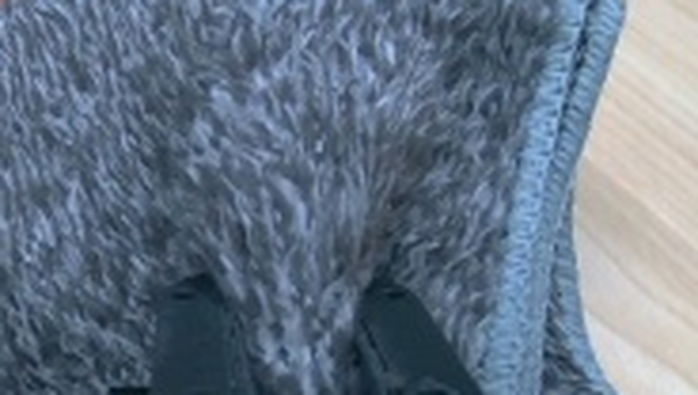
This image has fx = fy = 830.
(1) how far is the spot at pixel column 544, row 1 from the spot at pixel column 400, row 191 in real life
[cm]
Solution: 4.2 cm
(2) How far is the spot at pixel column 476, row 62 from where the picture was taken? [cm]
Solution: 12.5 cm
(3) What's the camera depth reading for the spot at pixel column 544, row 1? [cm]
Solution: 12.8 cm
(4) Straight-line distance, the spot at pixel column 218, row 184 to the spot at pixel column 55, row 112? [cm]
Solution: 3.6 cm
